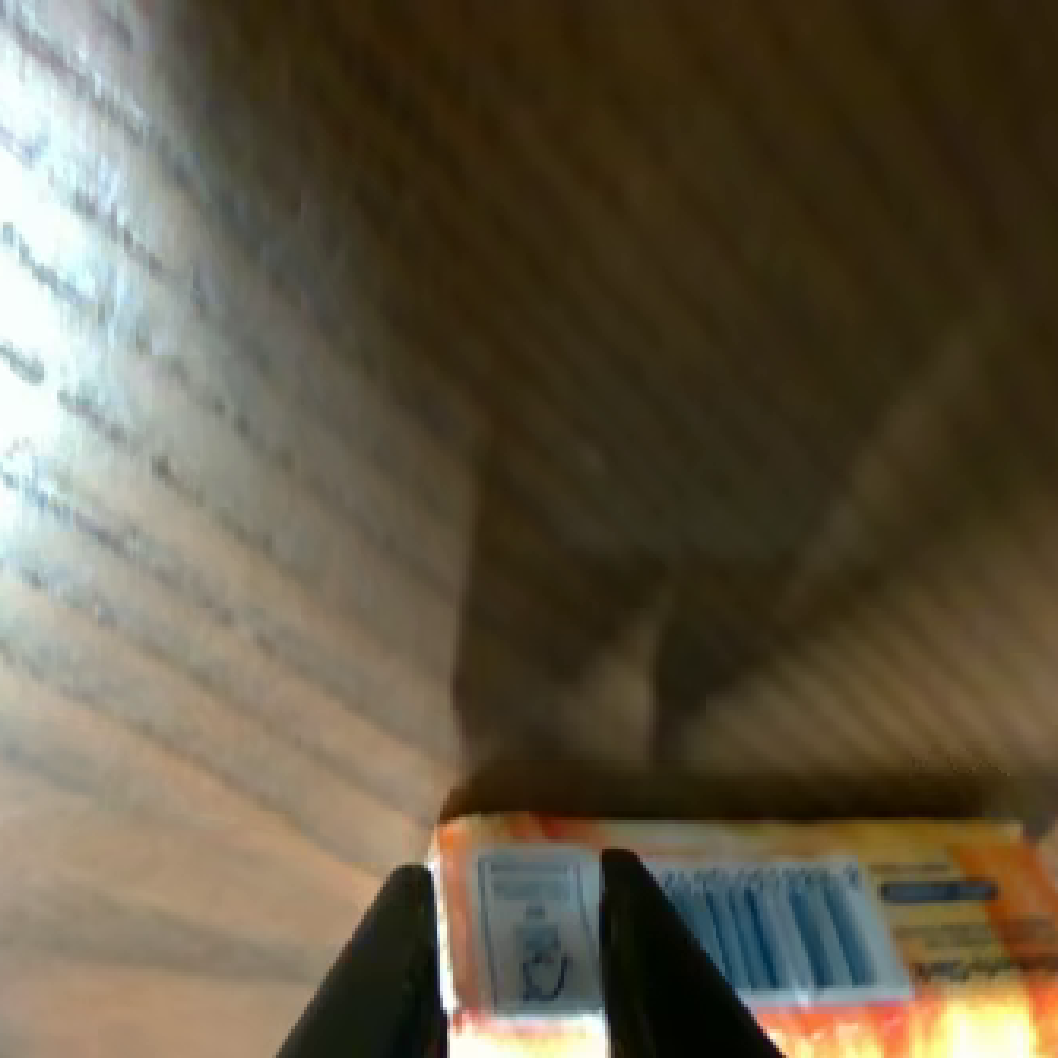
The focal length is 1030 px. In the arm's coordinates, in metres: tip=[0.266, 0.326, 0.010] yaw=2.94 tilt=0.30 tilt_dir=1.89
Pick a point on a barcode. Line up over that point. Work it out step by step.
Barcode: pixel (774, 917)
Spot straight below the gripper: (492, 942)
Gap right in the image ≈ 0.031 m
Gap up in the image ≈ -0.010 m, ignoring height (the point only appears above the landing spot because of the viewpoint)
Image right, in the arm's axes = (cos(yaw), sin(yaw)) = (cos(2.94), sin(2.94)) = (-0.980, 0.200)
Image up, in the arm's axes = (-sin(yaw), cos(yaw)) = (-0.200, -0.980)
Move = gap right × image right + gap up × image up = 0.031 × (-0.980, 0.200) + (-0.010) × (-0.200, -0.980) = (-0.028, 0.016) m
Target = tip + move = (0.266, 0.326) + (-0.028, 0.016) = (0.238, 0.342) m
Distance to move = √((-0.028)² + 0.016²) = 0.032 m
Already lined up (within 0.02 m)? 0.032 ≥ 0.02, so no
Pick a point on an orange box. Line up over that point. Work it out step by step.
Orange box: pixel (894, 939)
Spot straight below the gripper: (492, 942)
Gap right in the image ≈ 0.043 m
Gap up in the image ≈ -0.013 m
Image right, in the arm's axes = (cos(yaw), sin(yaw)) = (cos(2.94), sin(2.94)) = (-0.980, 0.200)
Image up, in the arm's axes = (-sin(yaw), cos(yaw)) = (-0.200, -0.980)
Move = gap right × image right + gap up × image up = 0.043 × (-0.980, 0.200) + (-0.013) × (-0.200, -0.980) = (-0.040, 0.021) m
Target = tip + move = (0.266, 0.326) + (-0.040, 0.021) = (0.226, 0.347) m
Distance to move = √((-0.040)² + 0.021²) = 0.045 m
Already lined up (within 0.02 m)? 0.045 ≥ 0.02, so no
